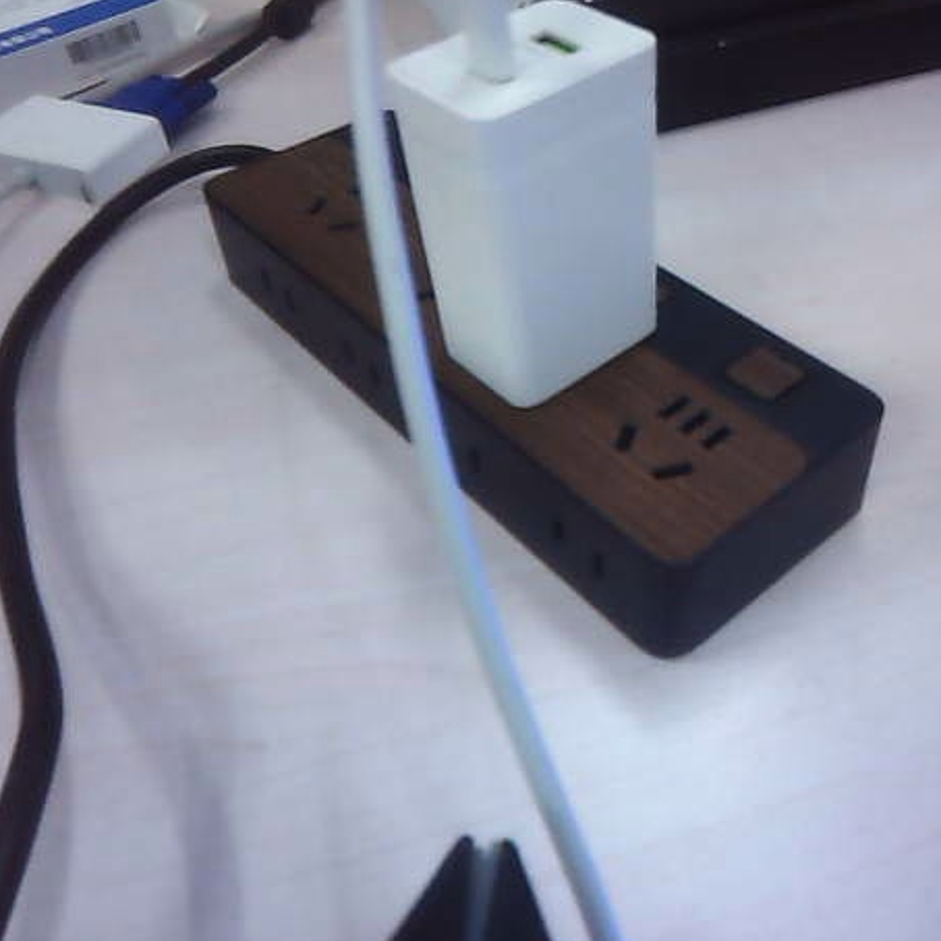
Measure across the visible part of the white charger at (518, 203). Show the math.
Real size ≈ 4.8 cm
Edges: (417, 203), (653, 203)
Size in the image = 653 − 417 = 236 px
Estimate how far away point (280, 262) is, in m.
0.253
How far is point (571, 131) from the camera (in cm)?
17.0
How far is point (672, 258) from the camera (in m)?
0.295
